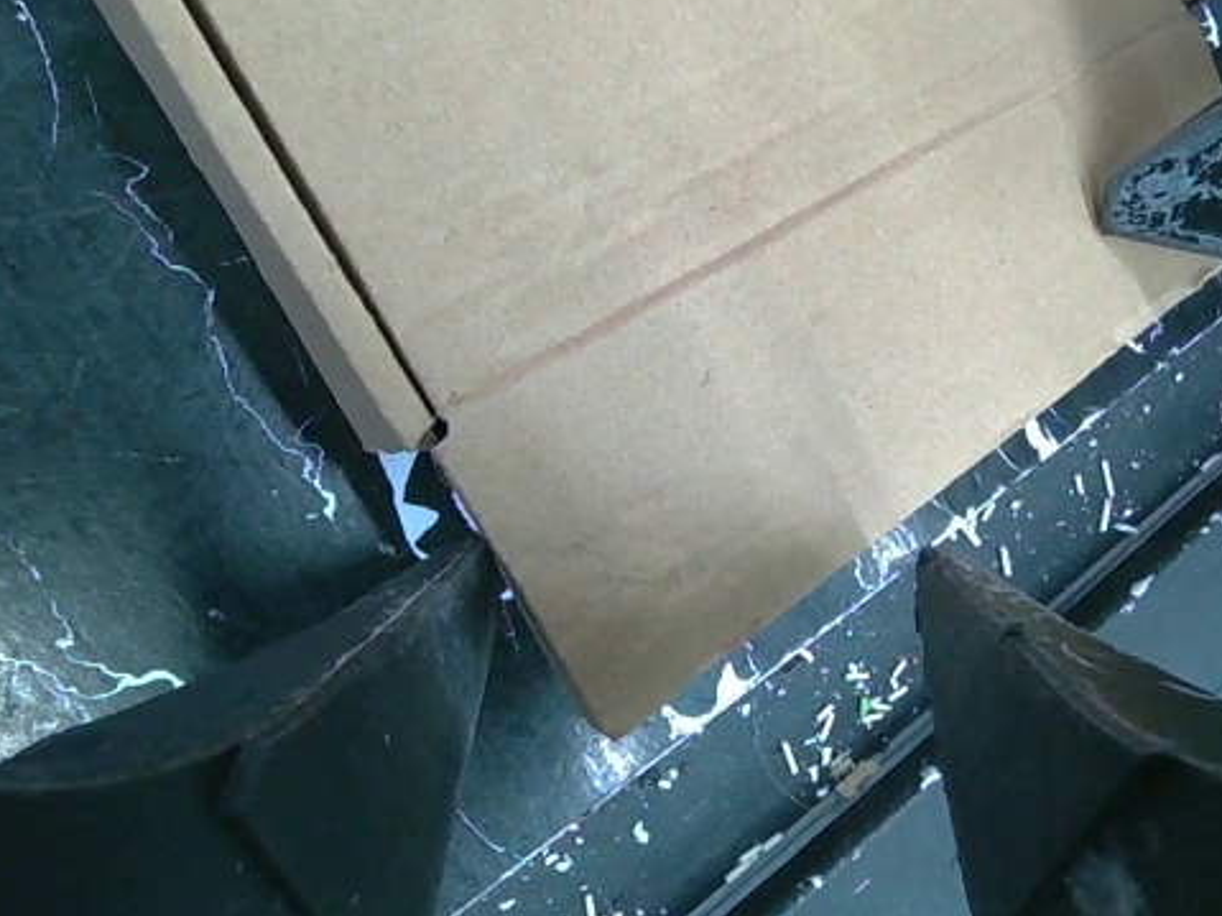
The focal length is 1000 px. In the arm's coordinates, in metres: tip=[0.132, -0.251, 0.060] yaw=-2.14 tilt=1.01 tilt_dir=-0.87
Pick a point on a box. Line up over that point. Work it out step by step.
Box: at (654, 154)
Going straight down, the gripper lands at: (700, 567)
Error right in the image ≈ -0.009 m
Error up in the image ≈ 0.062 m
Image right, in the arm's axes = (cos(yaw), sin(yaw)) = (cos(-2.14), sin(-2.14)) = (-0.539, -0.842)
Image up, in the arm's axes = (-sin(yaw), cos(yaw)) = (0.842, -0.539)
Move = error right × image right + error up × image up = -0.009 × (-0.539, -0.842) + 0.062 × (0.842, -0.539) = (0.057, -0.026) m
New position = tip + move = (0.132, -0.251) + (0.057, -0.026) = (0.189, -0.277) m
Distance to move = √(0.057² + (-0.026)²) = 0.063 m
Lined up before the move (within 0.02 m)? 0.063 ≥ 0.02, so no
